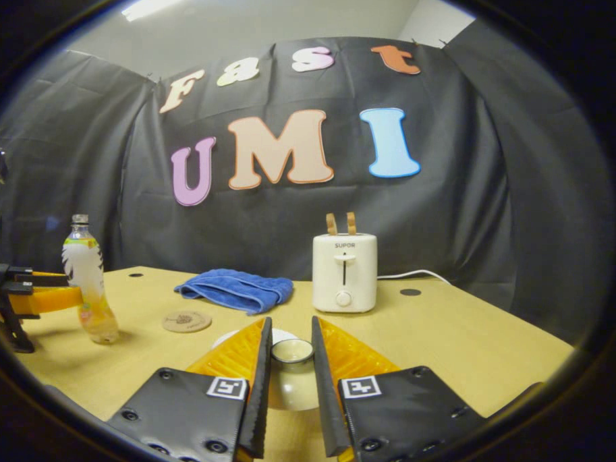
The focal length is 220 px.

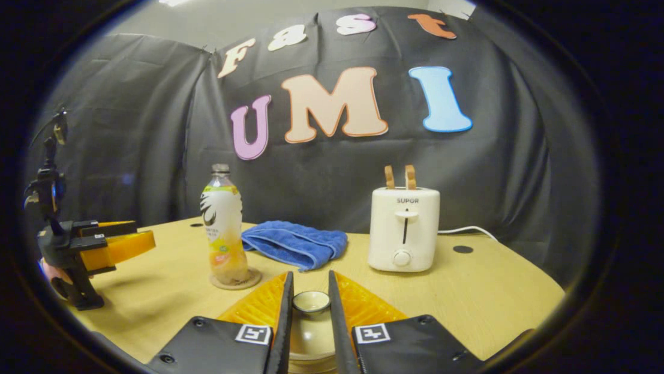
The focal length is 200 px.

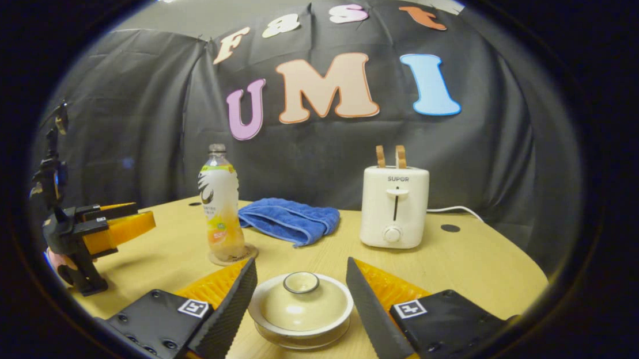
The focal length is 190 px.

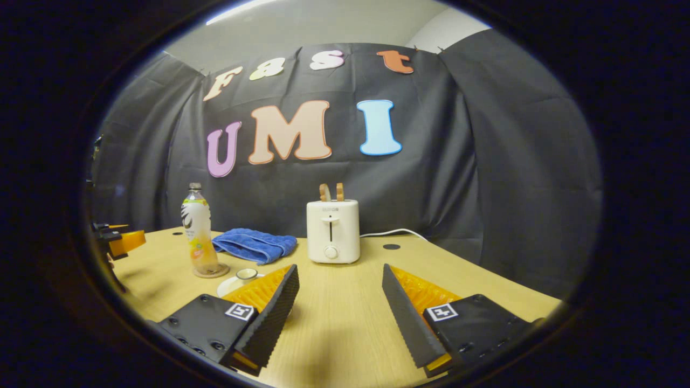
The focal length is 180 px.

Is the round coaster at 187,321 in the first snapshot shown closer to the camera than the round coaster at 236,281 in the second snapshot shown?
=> no
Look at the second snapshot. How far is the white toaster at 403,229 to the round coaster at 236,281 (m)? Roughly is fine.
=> 0.33 m
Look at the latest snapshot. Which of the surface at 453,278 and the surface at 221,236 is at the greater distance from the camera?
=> the surface at 221,236
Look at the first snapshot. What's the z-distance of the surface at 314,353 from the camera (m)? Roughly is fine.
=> 0.11 m
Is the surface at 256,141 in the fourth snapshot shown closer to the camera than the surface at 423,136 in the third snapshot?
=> no
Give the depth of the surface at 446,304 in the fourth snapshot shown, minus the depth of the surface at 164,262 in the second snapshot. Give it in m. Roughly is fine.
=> -0.24 m
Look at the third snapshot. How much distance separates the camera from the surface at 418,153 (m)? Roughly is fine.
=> 0.60 m
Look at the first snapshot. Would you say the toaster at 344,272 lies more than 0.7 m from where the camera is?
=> no
